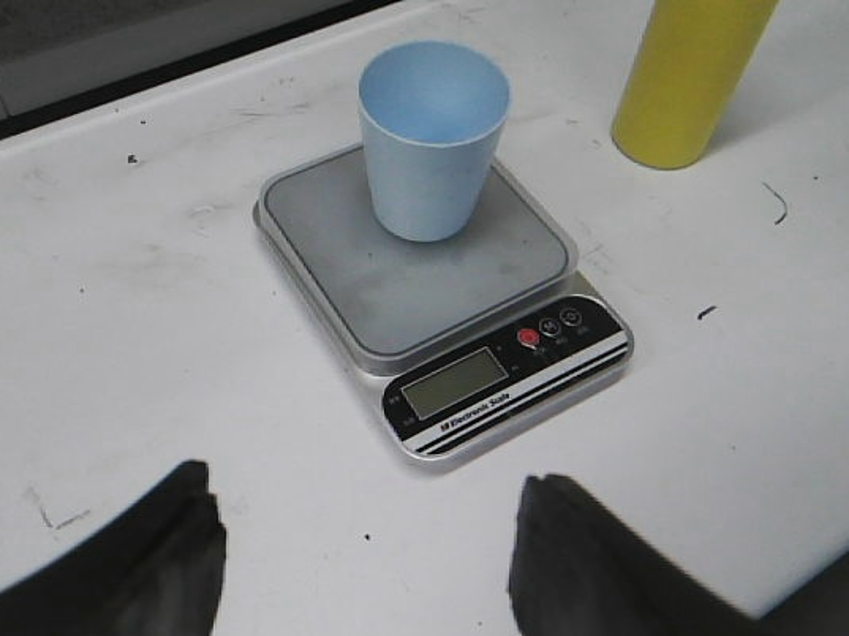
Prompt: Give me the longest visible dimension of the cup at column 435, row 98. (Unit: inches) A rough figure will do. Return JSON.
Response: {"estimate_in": 4}

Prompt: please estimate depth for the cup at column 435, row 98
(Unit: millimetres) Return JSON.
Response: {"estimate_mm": 414}

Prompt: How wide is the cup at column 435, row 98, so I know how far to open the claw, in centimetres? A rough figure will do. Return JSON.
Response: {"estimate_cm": 6}

